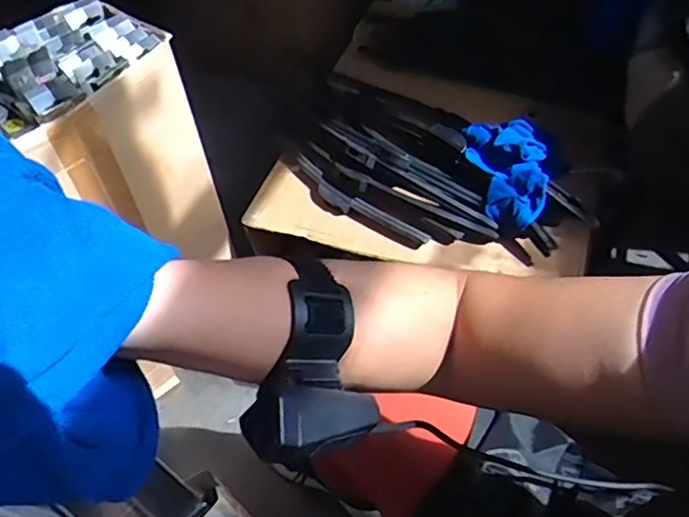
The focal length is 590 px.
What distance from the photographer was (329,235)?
92.4 cm

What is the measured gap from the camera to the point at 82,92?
0.658 meters

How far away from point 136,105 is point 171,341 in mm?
533

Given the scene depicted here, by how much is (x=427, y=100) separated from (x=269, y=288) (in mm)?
839

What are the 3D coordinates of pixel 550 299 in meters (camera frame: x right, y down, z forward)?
(0.112, 0.022, 0.319)

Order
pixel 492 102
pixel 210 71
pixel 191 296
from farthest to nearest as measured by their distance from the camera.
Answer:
pixel 210 71 > pixel 492 102 > pixel 191 296

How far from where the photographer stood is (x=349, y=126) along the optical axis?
101.7cm

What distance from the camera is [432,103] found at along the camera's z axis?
3.446ft

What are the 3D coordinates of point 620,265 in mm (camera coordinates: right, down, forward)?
(533, 13, 1140)

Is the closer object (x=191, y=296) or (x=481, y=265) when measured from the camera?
(x=191, y=296)

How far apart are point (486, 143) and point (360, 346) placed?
68.5 centimetres

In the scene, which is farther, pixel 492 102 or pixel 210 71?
pixel 210 71

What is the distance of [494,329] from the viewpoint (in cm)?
32.5

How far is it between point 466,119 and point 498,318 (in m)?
0.759

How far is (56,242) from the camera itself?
224 mm

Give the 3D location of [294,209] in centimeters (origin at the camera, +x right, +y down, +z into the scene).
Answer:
(-8.2, -7.9, 95.7)

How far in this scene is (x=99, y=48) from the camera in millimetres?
714

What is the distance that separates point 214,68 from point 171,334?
1408mm

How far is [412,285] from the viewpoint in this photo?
33.2cm

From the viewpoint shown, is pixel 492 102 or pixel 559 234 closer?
pixel 559 234

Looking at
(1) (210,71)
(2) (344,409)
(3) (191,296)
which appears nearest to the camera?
(3) (191,296)

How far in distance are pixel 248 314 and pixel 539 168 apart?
0.707 m

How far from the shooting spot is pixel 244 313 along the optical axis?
28.1 centimetres
